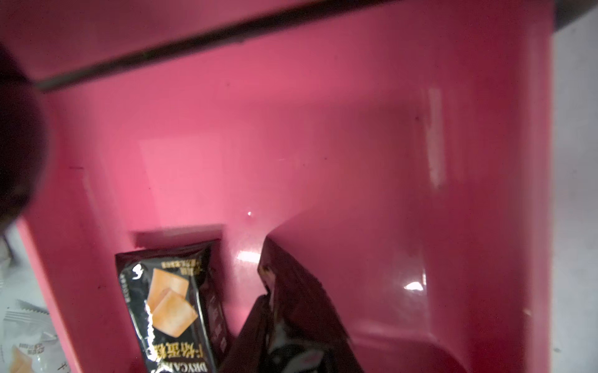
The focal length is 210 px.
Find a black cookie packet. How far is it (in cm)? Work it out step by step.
Position in the image: (165, 278)
Edge pixels: (130, 315), (220, 306)
Size in the image = sqrt((220 - 130)**2 + (315 - 306)**2) = 90 px
Physical size ~ 4.6 cm
Distance from the camera = focal length * physical size / size in the image = 210 * 4.6 / 90 = 10.7 cm
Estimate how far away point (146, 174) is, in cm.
11.2
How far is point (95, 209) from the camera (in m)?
0.120
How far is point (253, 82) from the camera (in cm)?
9.4
